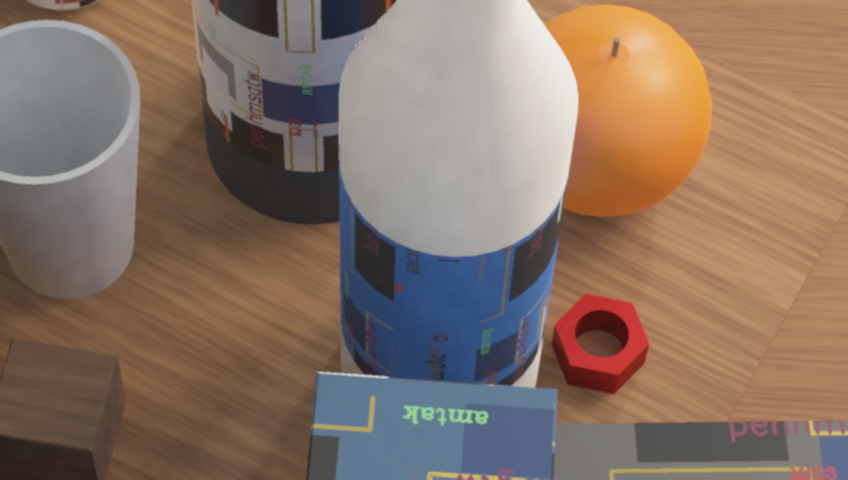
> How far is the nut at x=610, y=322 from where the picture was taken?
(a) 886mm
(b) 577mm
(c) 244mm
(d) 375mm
a
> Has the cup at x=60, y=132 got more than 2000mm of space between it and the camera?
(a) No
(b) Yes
a
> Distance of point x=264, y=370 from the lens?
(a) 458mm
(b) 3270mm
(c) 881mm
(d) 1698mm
c
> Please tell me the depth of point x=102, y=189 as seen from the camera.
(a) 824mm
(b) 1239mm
a
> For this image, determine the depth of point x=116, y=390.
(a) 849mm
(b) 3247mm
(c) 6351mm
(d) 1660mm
a
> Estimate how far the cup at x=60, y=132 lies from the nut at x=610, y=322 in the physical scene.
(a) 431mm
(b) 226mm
b
